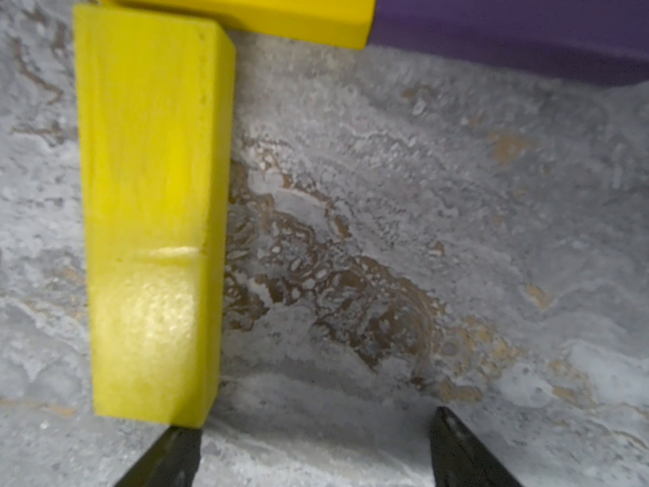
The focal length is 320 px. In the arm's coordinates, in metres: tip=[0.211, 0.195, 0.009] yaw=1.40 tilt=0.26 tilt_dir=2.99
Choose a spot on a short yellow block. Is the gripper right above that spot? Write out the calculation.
Short yellow block: at (233, 2)
Going straight down, the gripper lands at: (320, 419)
Offset right in the image ≈ -0.017 m
Offset up in the image ≈ 0.101 m
Image right, in the arm's axes = (cos(yaw), sin(yaw)) = (cos(1.40), sin(1.40)) = (0.170, 0.985)
Image up, in the arm's axes = (-sin(yaw), cos(yaw)) = (-0.985, 0.170)
Move = offset right * image right + offset up * image up = -0.017 * (0.170, 0.985) + 0.101 * (-0.985, 0.170) = (-0.102, 0.000) m
Target = tip + move = (0.211, 0.195) + (-0.102, 0.000) = (0.109, 0.195) m
Distance to move = sqrt((-0.102)^2 + 0.000^2) = 0.102 m
Lined up (within 0.02 m)? 0.102 >= 0.02, so no
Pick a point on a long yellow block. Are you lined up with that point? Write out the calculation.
Long yellow block: at (152, 207)
Going straight down, the gripper lands at: (320, 419)
Offset right in the image ≈ -0.037 m
Offset up in the image ≈ 0.064 m
Image right, in the arm's axes = (cos(yaw), sin(yaw)) = (cos(1.40), sin(1.40)) = (0.170, 0.985)
Image up, in the arm's axes = (-sin(yaw), cos(yaw)) = (-0.985, 0.170)
Move = offset right * image right + offset up * image up = -0.037 * (0.170, 0.985) + 0.064 * (-0.985, 0.170) = (-0.069, -0.026) m
Target = tip + move = (0.211, 0.195) + (-0.069, -0.026) = (0.142, 0.169) m
Distance to move = sqrt((-0.069)^2 + (-0.026)^2) = 0.074 m
Lined up (within 0.02 m)? 0.074 >= 0.02, so no
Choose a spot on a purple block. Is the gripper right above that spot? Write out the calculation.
Purple block: at (530, 16)
Going straight down, the gripper lands at: (320, 419)
Offset right in the image ≈ 0.039 m
Offset up in the image ≈ 0.097 m
Image right, in the arm's axes = (cos(yaw), sin(yaw)) = (cos(1.40), sin(1.40)) = (0.170, 0.985)
Image up, in the arm's axes = (-sin(yaw), cos(yaw)) = (-0.985, 0.170)
Move = offset right * image right + offset up * image up = 0.039 * (0.170, 0.985) + 0.097 * (-0.985, 0.170) = (-0.089, 0.055) m
Target = tip + move = (0.211, 0.195) + (-0.089, 0.055) = (0.122, 0.250) m
Distance to move = sqrt((-0.089)^2 + 0.055^2) = 0.105 m
Lined up (within 0.02 m)? 0.105 >= 0.02, so no
